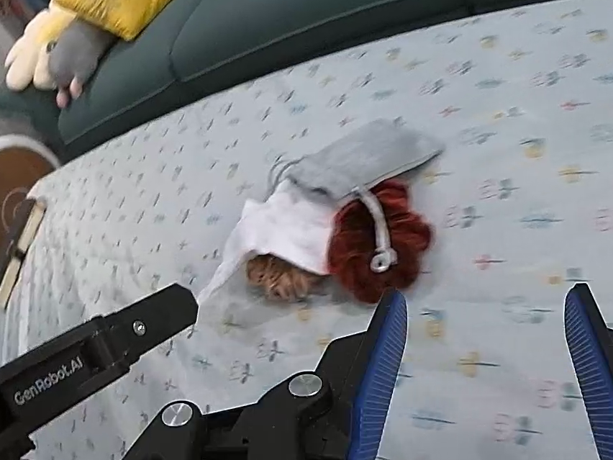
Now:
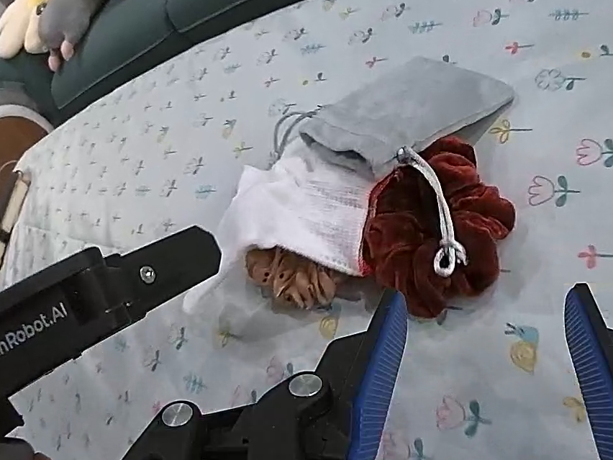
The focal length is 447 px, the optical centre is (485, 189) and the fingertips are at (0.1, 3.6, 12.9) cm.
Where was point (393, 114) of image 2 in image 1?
[352, 163]
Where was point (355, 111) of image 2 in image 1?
[327, 161]
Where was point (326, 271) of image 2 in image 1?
[303, 273]
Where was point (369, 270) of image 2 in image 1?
[331, 270]
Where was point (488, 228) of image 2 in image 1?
[412, 241]
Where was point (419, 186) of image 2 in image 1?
[366, 212]
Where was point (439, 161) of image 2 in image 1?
[382, 195]
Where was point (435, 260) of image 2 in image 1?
[372, 262]
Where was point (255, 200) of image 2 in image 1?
[255, 220]
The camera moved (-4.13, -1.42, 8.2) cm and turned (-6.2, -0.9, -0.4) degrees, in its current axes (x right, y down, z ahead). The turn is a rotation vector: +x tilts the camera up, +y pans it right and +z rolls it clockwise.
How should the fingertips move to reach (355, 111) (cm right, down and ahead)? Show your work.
In image 1: (327, 161)
Lens distortion: too large to triangulate
Depth by eye ≈ 21.7 cm
Right of the camera ≈ -6.5 cm
Down from the camera ≈ -3.9 cm
From the fingertips = (right, down, depth) − fingertips = (-6.5, -3.9, 21.7) − (0.1, 3.6, 12.9) = (-6.6, -7.5, 8.8) cm
Between the fingers? no
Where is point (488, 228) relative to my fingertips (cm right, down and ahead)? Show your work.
In image 1: (412, 241)
Lens distortion: small
Without the rotation = (412, 241) rotated by (6.2, 0.9, 0.4) degrees = (419, 192)
Disparity in x = 419 − 488 = -69 px
Pixels from centre = 419 − 485 = -66 px
Depth = (focal length × move right − pixels from centre × move ahead) / disparity = (447 × (-4.13) − (-66) × 8.2) / (-69) = (-1846.11 − (-541.2)) / (-69) = -1304.91 / (-69) = 18.9 cm
Right of the camera = (x − centre x) × depth / focal length = (488 − 485) × 18.9 / 447 = 0.1 cm
Down from the camera = (y − centre y) × depth / focal length = (228 − 189) × 18.9 / 447 = 1.6 cm
From the fingertips = (right, down, depth) − fingertips = (0.1, 1.6, 18.9) − (0.1, 3.6, 12.9) = (0.0, -2.0, 6.0) cm
Between the fingers? no
